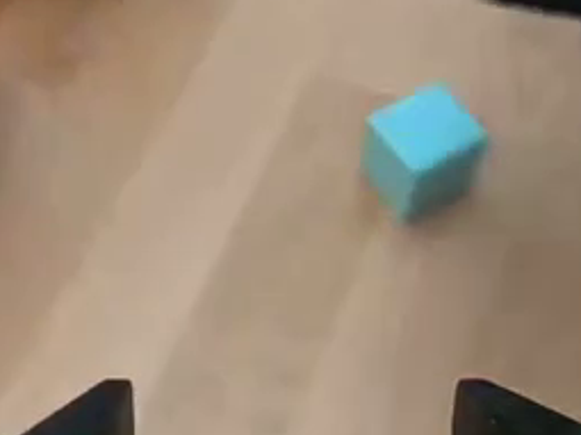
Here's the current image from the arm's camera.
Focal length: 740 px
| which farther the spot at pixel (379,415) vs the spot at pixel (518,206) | the spot at pixel (518,206) |
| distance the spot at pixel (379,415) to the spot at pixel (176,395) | 67 millimeters |
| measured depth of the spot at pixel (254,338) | 251 millimeters |
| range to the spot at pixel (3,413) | 236 millimeters |
